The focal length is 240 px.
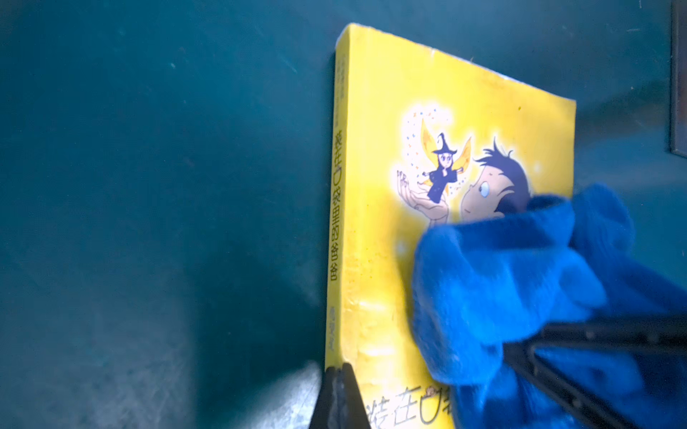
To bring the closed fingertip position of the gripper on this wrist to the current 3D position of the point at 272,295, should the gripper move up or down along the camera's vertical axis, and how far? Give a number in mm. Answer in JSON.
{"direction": "up", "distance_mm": 23}

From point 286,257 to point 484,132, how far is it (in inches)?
4.47

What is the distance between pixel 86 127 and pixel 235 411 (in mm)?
104

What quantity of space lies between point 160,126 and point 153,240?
0.037m

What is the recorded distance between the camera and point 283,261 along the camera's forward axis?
97mm

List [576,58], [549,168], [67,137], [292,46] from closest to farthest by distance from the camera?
[67,137]
[292,46]
[549,168]
[576,58]

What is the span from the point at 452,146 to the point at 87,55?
0.140 meters

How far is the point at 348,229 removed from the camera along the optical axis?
0.301ft

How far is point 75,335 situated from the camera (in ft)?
0.245

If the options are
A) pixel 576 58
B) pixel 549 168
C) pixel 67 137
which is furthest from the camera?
pixel 576 58

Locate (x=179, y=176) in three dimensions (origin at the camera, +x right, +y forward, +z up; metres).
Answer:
(-0.057, 0.084, 0.015)

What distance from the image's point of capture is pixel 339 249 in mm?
92

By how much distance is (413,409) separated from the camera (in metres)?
0.100

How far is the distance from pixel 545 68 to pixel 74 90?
24.1cm

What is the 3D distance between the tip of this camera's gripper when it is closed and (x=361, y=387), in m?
0.012

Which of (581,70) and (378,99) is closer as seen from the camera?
(378,99)

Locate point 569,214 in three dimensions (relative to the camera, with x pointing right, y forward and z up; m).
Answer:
(0.108, 0.114, 0.003)

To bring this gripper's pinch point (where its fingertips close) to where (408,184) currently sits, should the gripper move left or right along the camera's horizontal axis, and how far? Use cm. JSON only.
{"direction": "right", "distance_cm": 2.9}

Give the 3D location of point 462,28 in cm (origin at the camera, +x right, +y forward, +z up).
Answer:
(6.8, 13.6, 10.2)

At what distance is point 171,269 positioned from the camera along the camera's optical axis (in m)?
0.083

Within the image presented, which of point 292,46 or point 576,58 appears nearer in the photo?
point 292,46

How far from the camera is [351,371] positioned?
0.084 meters

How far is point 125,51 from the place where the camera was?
0.079 meters

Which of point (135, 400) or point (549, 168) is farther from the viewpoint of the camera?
point (549, 168)

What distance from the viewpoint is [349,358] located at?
0.088 m

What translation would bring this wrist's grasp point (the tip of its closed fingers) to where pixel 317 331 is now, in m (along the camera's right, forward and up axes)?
(-0.011, 0.006, 0.007)
